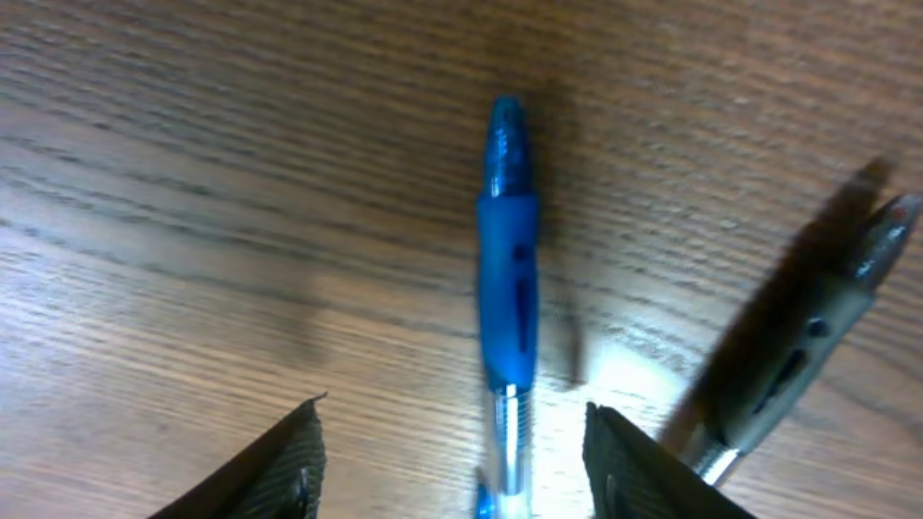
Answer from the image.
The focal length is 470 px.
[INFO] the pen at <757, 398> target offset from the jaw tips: right by 6.1 cm, up by 0.6 cm, forward by 0.3 cm
